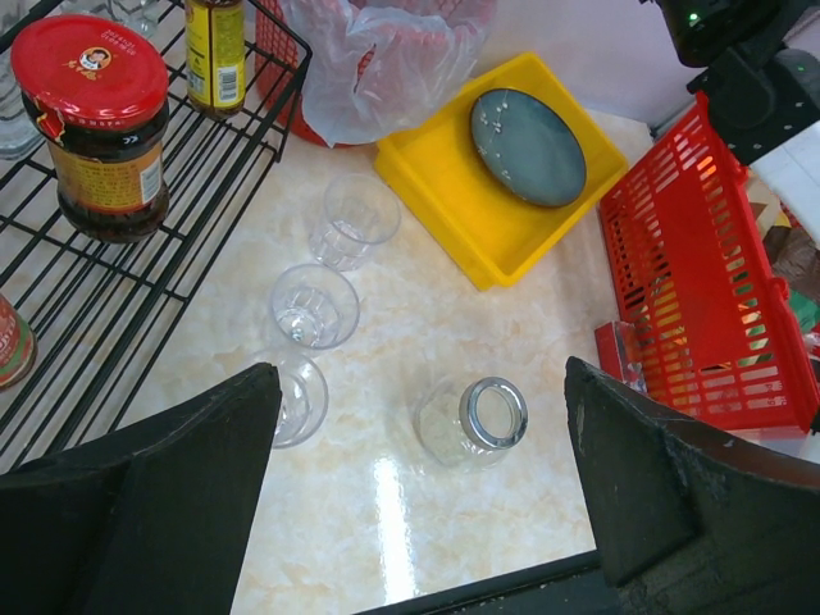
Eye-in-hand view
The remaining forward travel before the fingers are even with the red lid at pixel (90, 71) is 6.4 in.
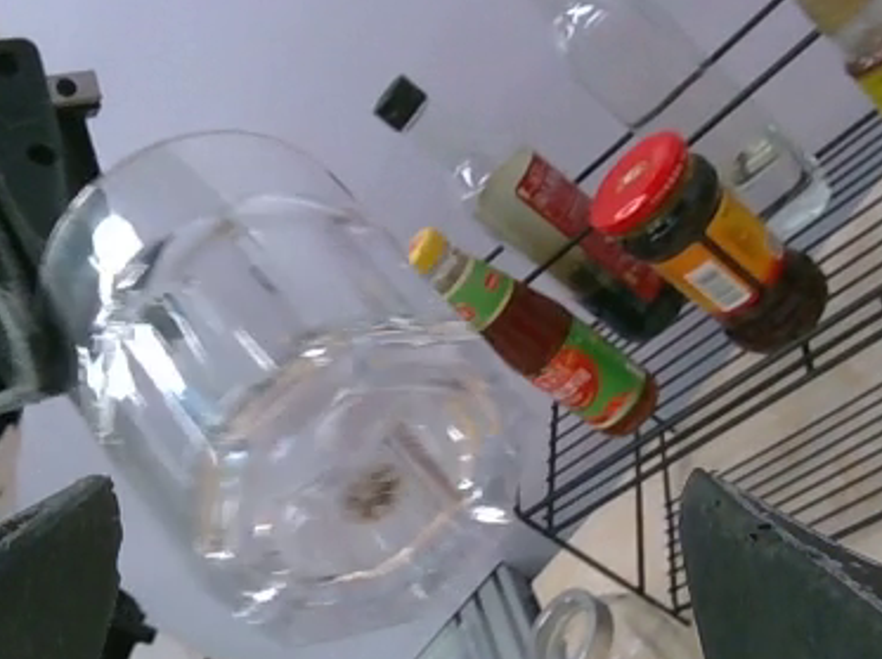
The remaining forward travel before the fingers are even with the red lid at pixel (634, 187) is 12.2 in.
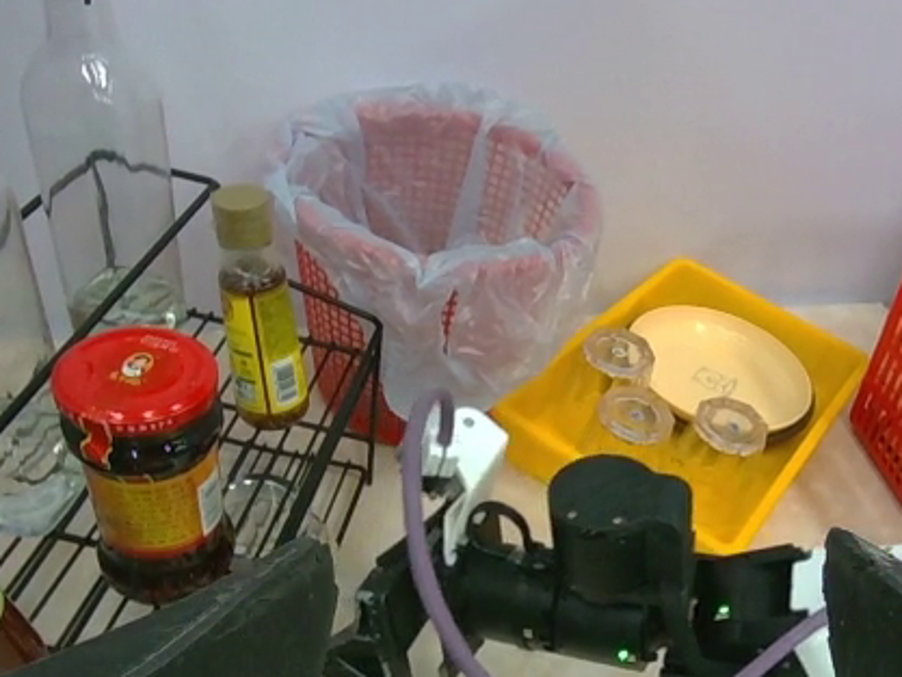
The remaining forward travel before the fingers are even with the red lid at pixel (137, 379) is 6.7 in.
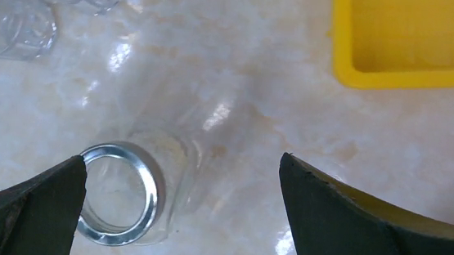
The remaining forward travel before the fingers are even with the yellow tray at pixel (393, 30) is 5.9 in.
